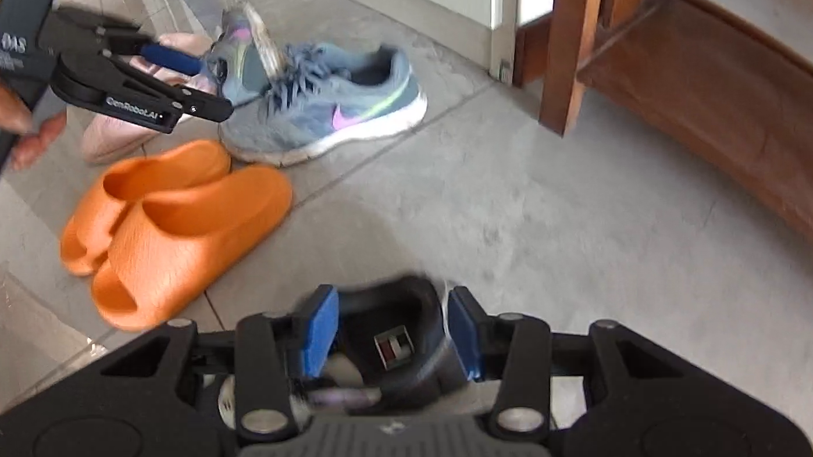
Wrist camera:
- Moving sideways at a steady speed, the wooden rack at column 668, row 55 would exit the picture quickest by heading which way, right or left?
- Right
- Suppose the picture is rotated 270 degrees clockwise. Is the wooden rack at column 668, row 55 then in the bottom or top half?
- Top
